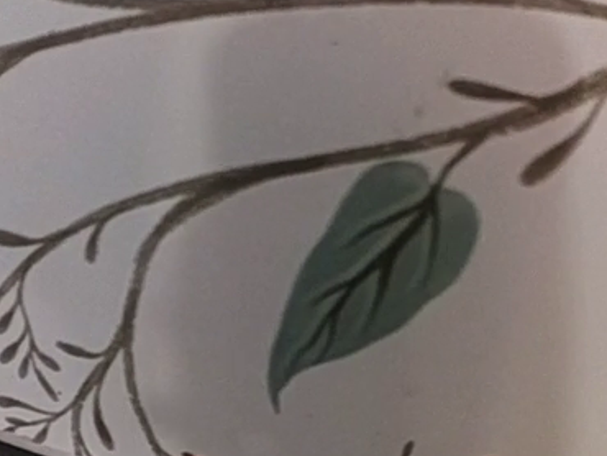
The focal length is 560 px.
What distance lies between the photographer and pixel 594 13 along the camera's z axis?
4.6 cm

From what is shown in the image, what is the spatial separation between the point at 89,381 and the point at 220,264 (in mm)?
28

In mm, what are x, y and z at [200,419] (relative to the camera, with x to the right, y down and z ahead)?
(-14, 25, 70)

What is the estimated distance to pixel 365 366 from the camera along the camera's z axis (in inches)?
2.48

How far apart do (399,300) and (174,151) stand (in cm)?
2.9

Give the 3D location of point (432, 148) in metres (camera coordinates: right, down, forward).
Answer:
(0.013, -0.008, 0.054)

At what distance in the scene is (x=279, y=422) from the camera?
6.8 cm

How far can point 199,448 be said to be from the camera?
0.235 feet

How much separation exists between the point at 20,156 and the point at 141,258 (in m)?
0.02

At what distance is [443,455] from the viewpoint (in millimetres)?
65

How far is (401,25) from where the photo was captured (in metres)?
0.05

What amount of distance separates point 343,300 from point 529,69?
31 mm

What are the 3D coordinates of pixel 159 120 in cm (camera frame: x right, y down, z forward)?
(-1.5, -1.1, 5.8)

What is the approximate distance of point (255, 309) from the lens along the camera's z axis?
2.48 inches

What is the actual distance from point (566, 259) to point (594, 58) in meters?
0.02

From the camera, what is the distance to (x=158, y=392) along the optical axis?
0.07m

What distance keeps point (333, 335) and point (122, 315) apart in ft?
0.09

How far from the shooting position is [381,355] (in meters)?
0.06
